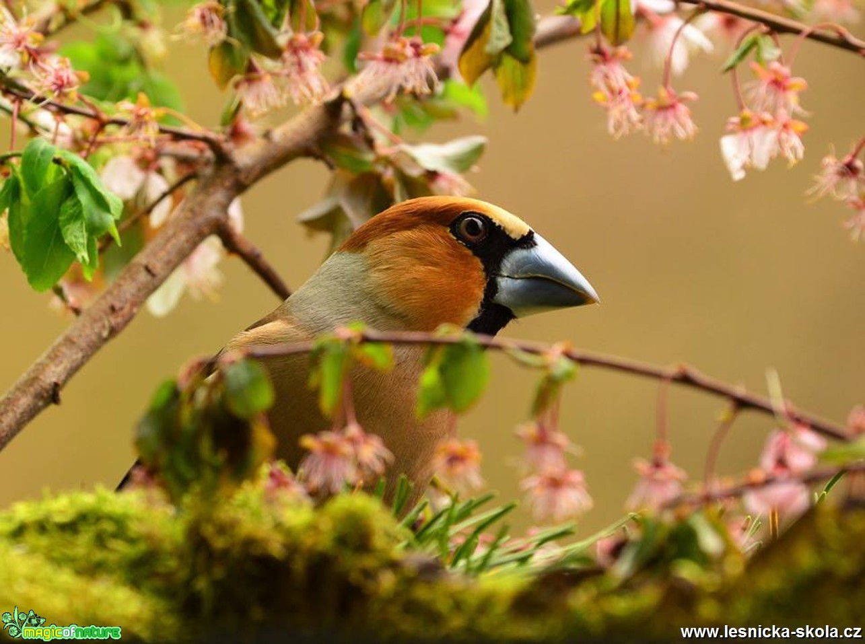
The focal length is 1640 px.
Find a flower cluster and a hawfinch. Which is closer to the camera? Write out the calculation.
Flower cluster: pixel (767, 122), depth ≈ 23.7 cm
Hawfinch: pixel (418, 297), depth ≈ 27.3 cm
Comparison: 23.7 < 27.3
Closer: flower cluster
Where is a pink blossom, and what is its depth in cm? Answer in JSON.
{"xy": [196, 271], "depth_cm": 30.8}
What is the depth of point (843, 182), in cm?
23.2
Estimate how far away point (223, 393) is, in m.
0.18
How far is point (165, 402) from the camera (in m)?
0.19
